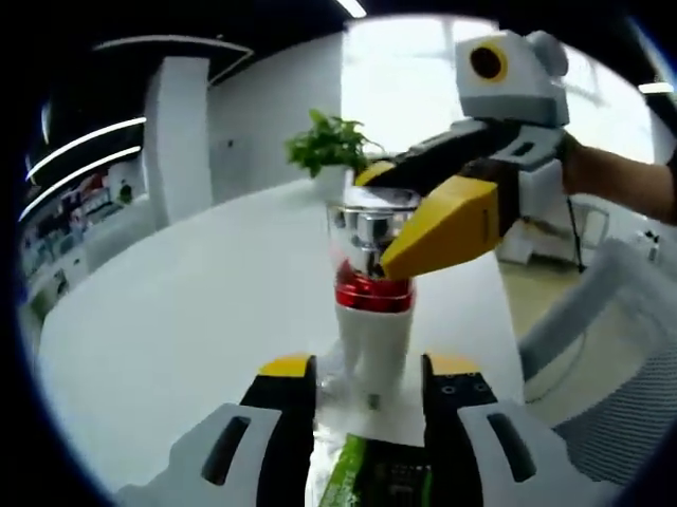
depth from camera for point [528, 224]
1.512 meters
depth from camera for point [475, 220]
0.068 meters
depth from camera for the white bottle at [372, 333]
0.102 meters
depth from camera for the white table at [180, 349]
0.196 meters
depth from camera for point [337, 136]
0.804 meters
depth from camera for point [366, 356]
0.110 meters
